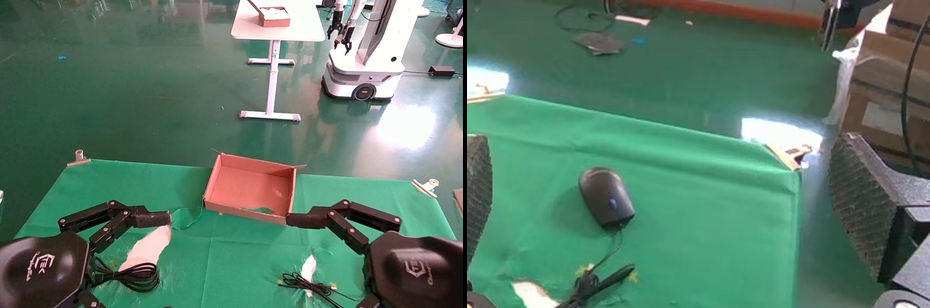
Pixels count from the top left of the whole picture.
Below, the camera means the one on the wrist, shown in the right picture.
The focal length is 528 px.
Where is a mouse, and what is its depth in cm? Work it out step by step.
Pixel: (606, 196)
Edge pixels: (593, 168), (620, 229)
Span in the image = √((620 - 593)² + (229 - 168)²) = 67 px
Actual span ≈ 9.5 cm
Depth = focal length · actual span / span in the image = 528 · 9.5 / 67 = 74.9 cm
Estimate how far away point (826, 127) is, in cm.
238.4
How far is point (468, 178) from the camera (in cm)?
13.7
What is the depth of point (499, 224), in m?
0.699
